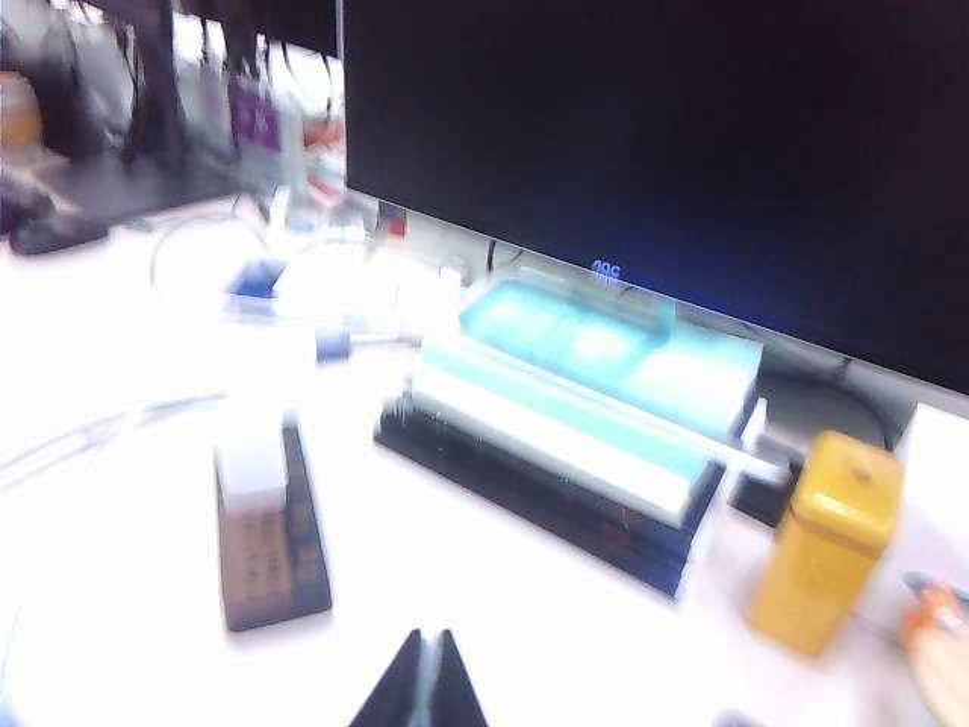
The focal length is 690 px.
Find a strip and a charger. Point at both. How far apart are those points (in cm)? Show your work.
Strip: at (270, 547), depth ≈ 49.6 cm
Charger: at (253, 456), depth ≈ 49.2 cm
Difference in the image plane ≈ 6.7 cm
Depth difference = 49.6 − 49.2 = 0.4 cm
Distance = √(difference in the image plane² + depth difference²) = √(6.7² + 0.4²) = 6.7 cm
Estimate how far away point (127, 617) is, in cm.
47.5
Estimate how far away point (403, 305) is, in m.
0.839
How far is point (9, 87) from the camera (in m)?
1.029
